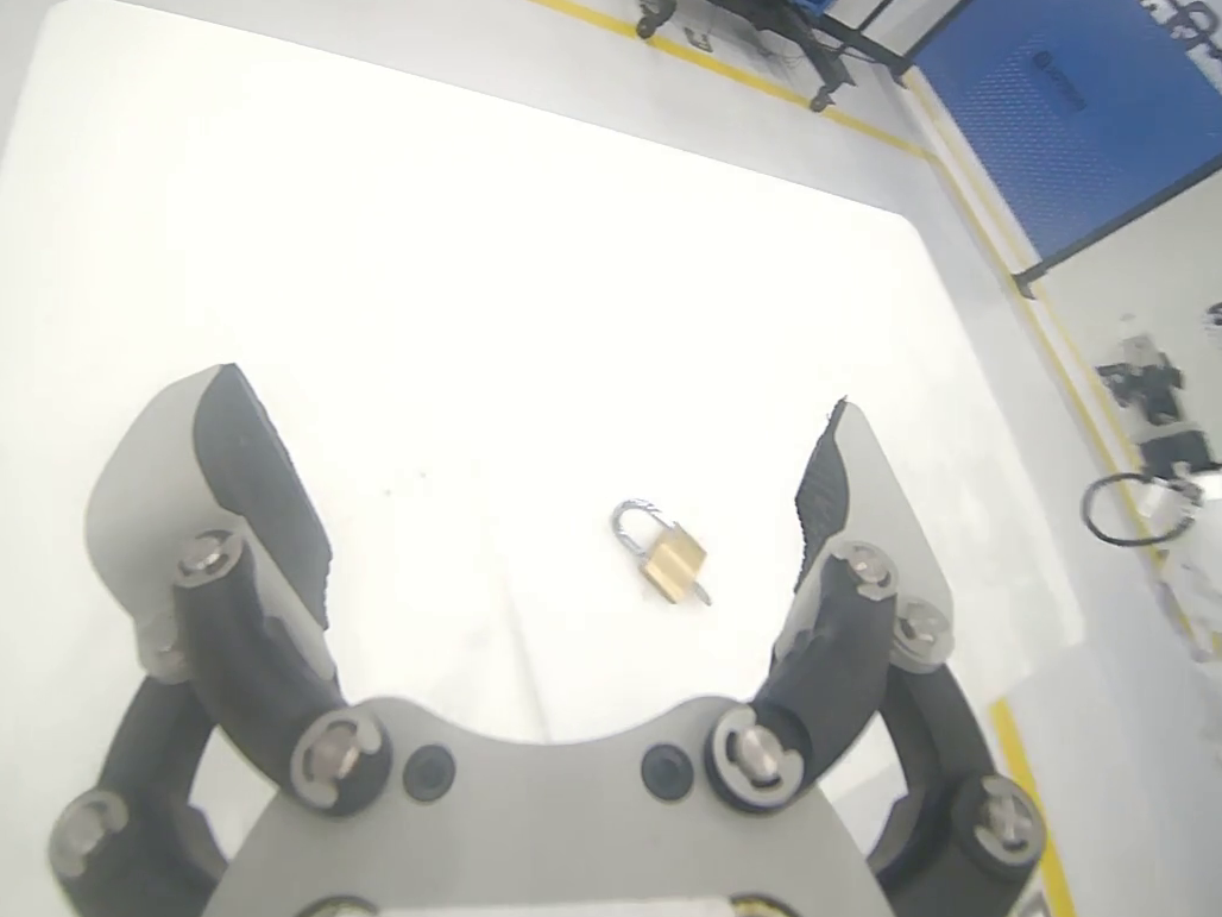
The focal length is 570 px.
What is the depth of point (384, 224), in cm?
39.9
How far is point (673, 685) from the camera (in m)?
0.360
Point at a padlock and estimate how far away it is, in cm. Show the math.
Position in the image: (672, 564)
Edge pixels: (617, 506), (710, 599)
Apparent size = √((710 − 617)² + (599 − 506)²) = 132 px
Actual size ≈ 9.3 cm
Depth = focal length × actual size / apparent size = 570 × 9.3 / 132 = 40.2 cm
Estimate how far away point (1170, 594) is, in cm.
225.7
